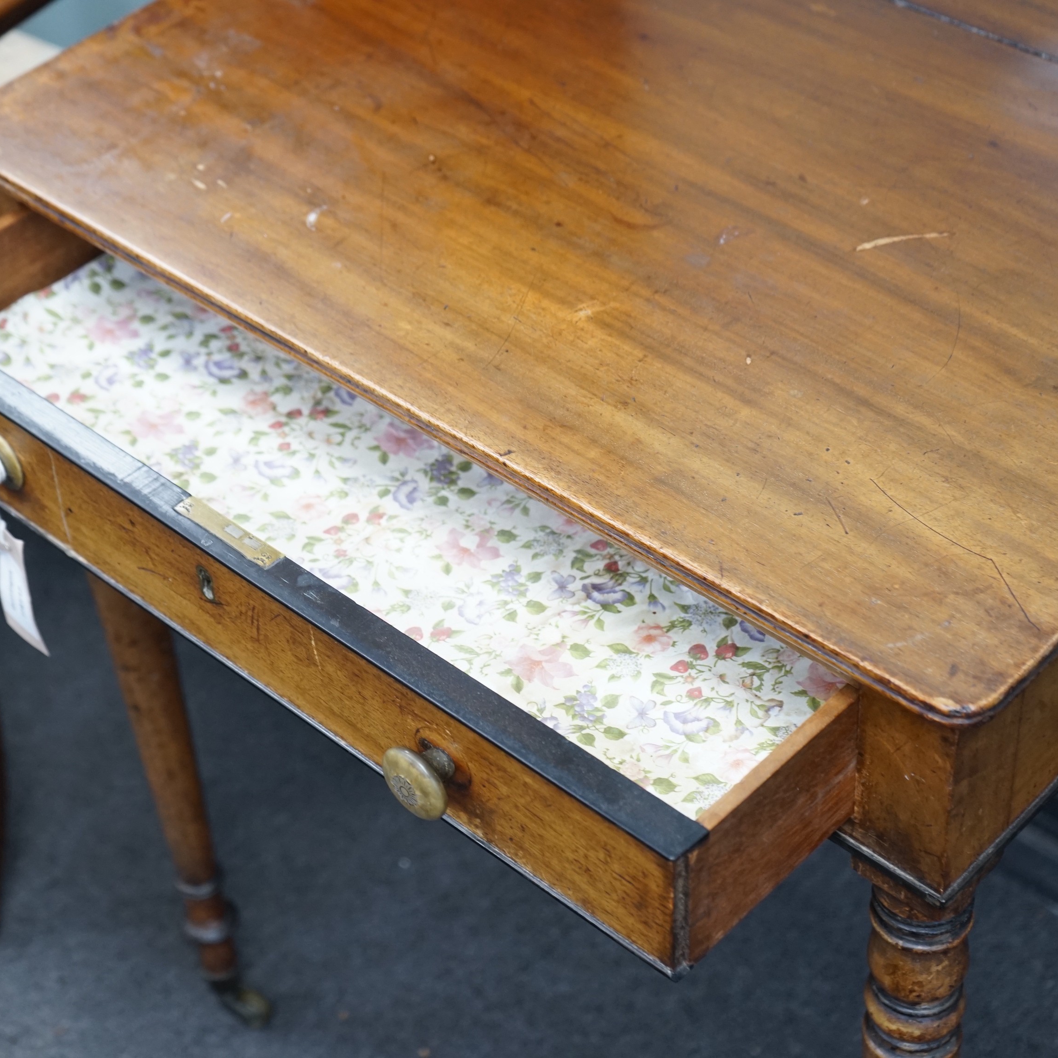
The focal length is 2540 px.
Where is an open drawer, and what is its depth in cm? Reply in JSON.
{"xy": [385, 582], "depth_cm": 142.2}
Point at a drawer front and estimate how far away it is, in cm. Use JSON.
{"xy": [345, 639], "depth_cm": 131.7}
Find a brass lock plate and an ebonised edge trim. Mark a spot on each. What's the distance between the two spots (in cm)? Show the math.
Brass lock plate: at (229, 532), depth: about 137.7 cm
Ebonised edge trim: at (301, 589), depth: about 134.2 cm
Difference in the image plane: about 5.0 cm
Depth difference = 137.7 - 134.2 = 3.5 cm
Distance = sqrt(difference in the image plane^2 + depth difference^2) = sqrt(5.0^2 + 3.5^2) = 6.1 cm
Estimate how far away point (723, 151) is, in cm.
149.6
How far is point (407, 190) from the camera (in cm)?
149.6
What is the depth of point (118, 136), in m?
1.559
